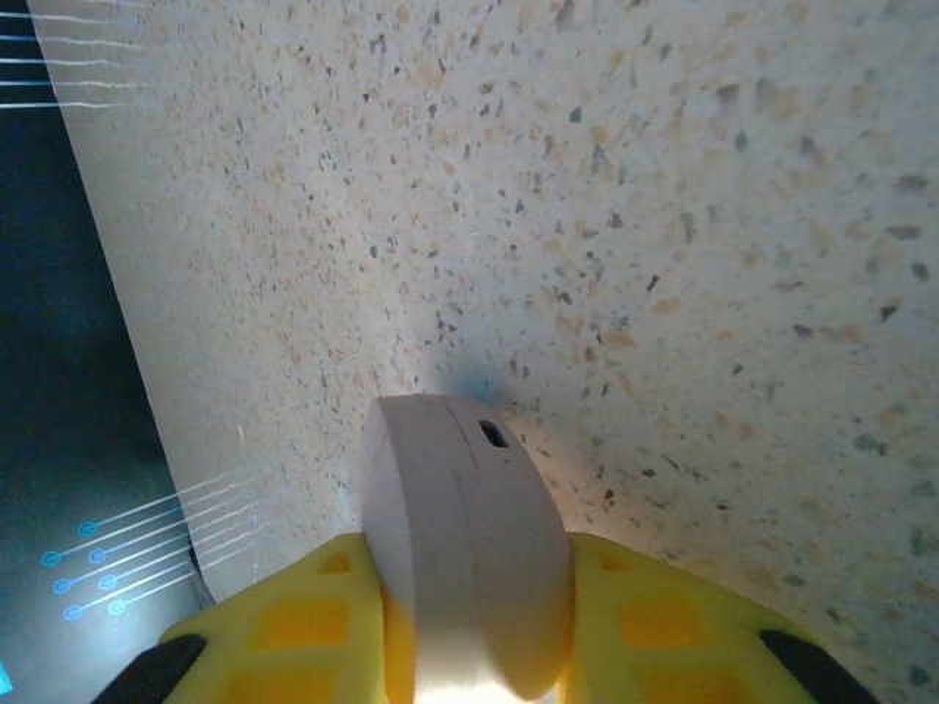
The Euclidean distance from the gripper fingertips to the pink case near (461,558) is 1.9 cm.
